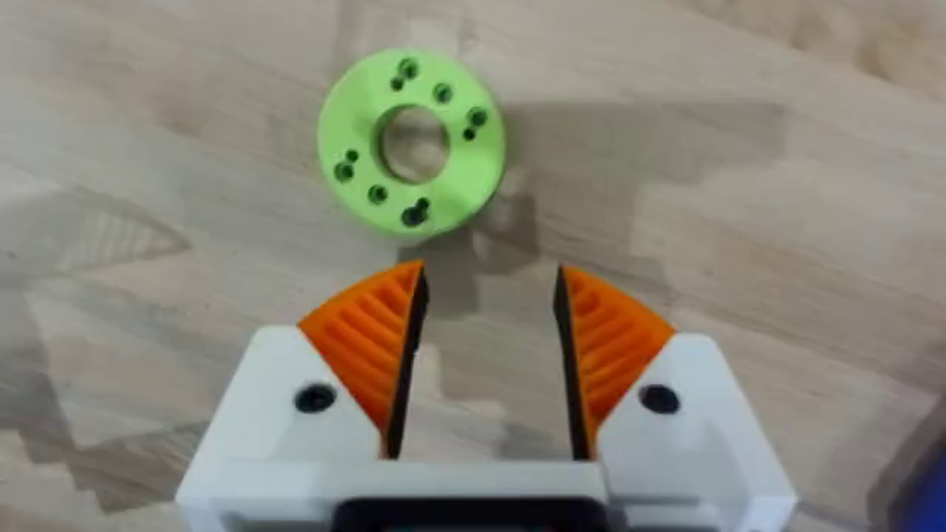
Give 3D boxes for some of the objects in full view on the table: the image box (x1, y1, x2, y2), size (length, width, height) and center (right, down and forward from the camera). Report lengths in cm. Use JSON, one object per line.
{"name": "green ring", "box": [316, 50, 506, 239], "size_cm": [8.5, 8.4, 2.0], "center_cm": [-2.9, -5.8, 26.2]}

